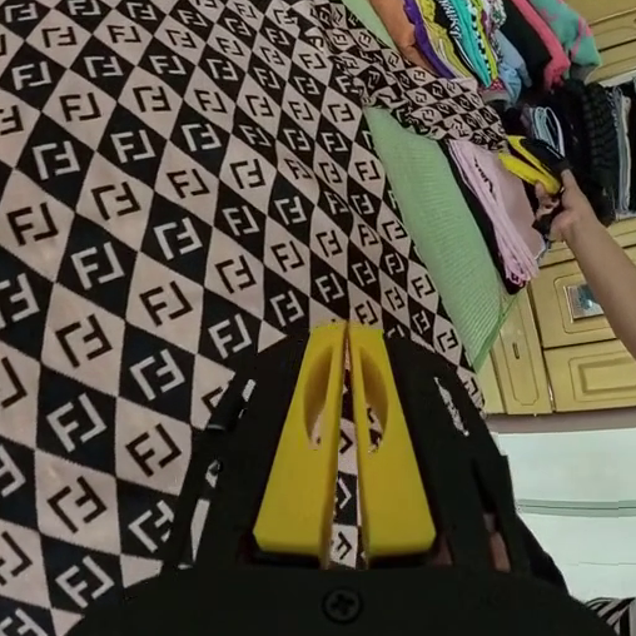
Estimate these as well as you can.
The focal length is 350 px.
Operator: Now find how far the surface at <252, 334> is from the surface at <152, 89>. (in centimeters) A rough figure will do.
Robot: roughly 19 cm
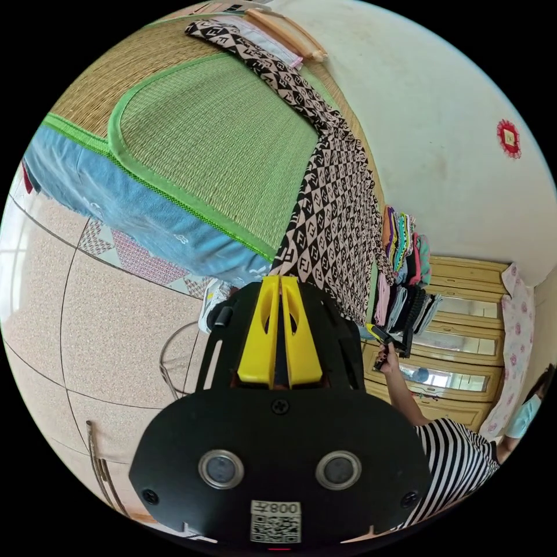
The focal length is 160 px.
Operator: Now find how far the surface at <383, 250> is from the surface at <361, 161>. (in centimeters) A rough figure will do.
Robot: roughly 58 cm
